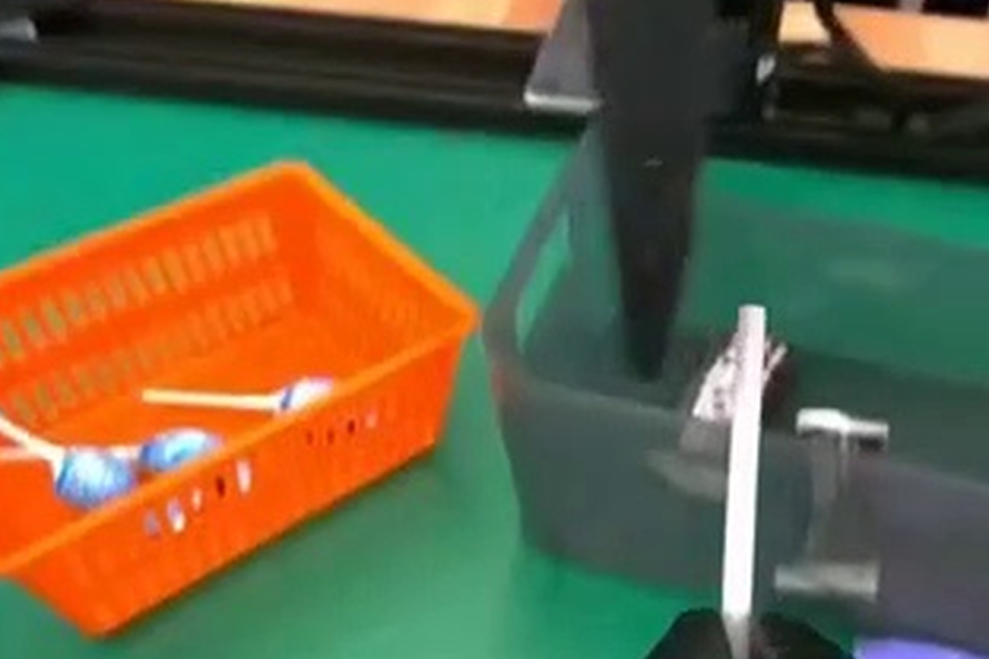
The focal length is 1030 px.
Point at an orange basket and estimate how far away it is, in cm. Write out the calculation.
Position in the image: (160, 378)
Endpoints: (100, 232), (275, 537)
Size in the image = sqrt((275 - 100)**2 + (537 - 232)**2) = 352 px
Real size ~ 11.7 cm
Distance = focal length * real size / size in the image = 1030 * 11.7 / 352 = 34.2 cm
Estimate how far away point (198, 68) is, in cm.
49.5
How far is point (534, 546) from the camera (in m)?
0.326
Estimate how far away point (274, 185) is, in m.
0.358
